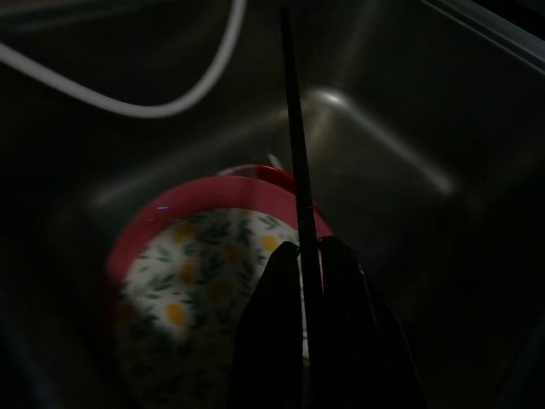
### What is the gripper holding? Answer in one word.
Chopstick

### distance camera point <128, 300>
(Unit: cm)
About 25.2 cm

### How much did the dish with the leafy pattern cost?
The photo can't show what the dish cost.

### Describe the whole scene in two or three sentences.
This is a dim view down into a metal sink. A round dish with a red rim and a pattern of yellow-orange shapes and green leaves lies in it, and a white cord or tube curves across the upper left. In the foreground, a dark gripper holds a thin, dark stick.

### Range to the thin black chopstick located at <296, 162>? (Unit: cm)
About 12.3 cm

